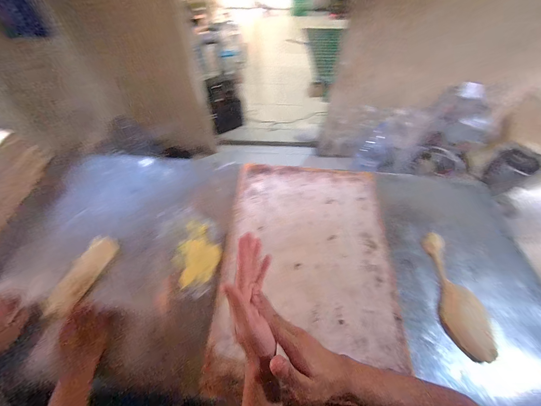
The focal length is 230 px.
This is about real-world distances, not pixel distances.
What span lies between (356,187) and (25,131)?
1778 mm

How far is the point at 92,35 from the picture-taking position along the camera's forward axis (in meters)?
1.515

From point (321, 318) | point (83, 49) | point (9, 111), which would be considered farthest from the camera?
point (83, 49)

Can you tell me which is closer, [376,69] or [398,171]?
[376,69]

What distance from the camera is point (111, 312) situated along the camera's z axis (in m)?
0.549

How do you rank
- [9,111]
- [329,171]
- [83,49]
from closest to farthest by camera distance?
[329,171] → [9,111] → [83,49]

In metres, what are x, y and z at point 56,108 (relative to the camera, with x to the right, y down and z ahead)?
(-1.322, -0.582, 1.442)

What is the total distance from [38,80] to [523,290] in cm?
230.9

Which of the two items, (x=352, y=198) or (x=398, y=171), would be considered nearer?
(x=352, y=198)

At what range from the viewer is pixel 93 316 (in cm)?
52.8

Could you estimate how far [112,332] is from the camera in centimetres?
52.9

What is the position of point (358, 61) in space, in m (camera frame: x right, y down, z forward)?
(0.669, -1.083, 1.784)

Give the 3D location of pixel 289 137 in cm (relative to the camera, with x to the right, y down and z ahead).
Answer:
(19.6, -69.4, 246.7)

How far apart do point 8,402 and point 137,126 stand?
1.885m

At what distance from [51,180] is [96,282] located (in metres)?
0.550

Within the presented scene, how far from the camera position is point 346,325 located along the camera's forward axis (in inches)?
20.92

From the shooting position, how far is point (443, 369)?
0.497 metres

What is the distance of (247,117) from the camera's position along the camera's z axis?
2357mm

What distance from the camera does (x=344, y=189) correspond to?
0.751m

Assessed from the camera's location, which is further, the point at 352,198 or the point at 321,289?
the point at 352,198

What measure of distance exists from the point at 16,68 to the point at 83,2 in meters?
0.588

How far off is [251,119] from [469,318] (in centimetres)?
224.1

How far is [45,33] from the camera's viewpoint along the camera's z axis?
1305 mm
